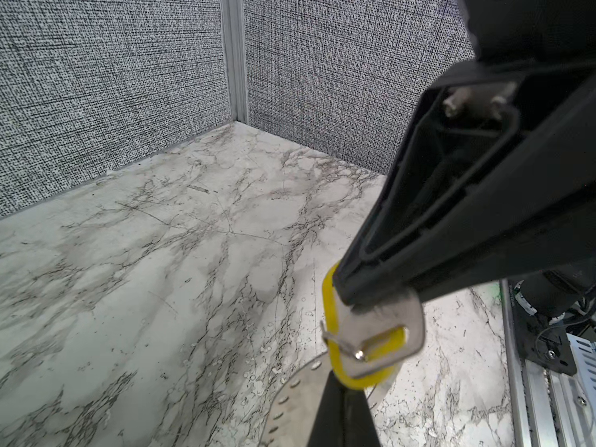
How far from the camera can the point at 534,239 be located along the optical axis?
5.9 centimetres

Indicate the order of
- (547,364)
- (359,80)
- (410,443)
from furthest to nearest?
(359,80) → (547,364) → (410,443)

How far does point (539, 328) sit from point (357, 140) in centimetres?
54.6

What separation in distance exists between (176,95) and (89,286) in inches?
17.88

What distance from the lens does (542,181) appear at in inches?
2.02

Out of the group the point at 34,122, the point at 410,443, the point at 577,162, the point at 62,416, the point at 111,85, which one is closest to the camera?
the point at 577,162

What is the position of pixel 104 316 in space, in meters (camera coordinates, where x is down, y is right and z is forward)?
(0.100, -0.215, 0.343)

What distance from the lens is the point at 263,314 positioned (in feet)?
1.139

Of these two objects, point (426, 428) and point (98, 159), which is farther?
point (98, 159)

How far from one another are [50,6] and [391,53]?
57.2 cm

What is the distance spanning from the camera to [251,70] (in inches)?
30.25

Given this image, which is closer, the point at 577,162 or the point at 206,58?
the point at 577,162

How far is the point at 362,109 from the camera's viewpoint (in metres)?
0.665

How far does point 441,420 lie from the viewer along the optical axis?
25.8 cm

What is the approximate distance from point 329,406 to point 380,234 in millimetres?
50

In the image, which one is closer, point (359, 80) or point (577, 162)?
point (577, 162)

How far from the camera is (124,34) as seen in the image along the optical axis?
1.804 ft

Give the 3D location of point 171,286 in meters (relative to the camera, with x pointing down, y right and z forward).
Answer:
(0.077, -0.159, 0.376)

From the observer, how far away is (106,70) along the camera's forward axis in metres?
0.546

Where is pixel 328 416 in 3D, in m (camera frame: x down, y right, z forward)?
(0.048, 0.008, 0.070)

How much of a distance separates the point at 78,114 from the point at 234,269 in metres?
0.387

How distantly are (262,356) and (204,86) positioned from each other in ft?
2.115

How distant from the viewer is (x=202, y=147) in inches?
25.87
